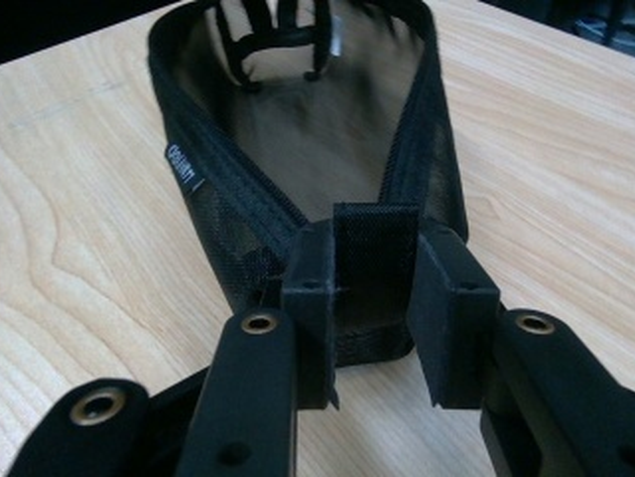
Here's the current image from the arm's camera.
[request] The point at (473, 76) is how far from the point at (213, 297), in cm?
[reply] approximately 21.8 centimetres
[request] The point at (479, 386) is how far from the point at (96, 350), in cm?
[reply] approximately 14.5 centimetres
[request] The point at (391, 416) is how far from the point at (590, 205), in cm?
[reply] approximately 14.3 centimetres
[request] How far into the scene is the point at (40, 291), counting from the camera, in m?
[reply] approximately 0.185 metres
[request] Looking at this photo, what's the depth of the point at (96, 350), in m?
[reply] approximately 0.166 metres
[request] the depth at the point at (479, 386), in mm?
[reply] approximately 79 millimetres
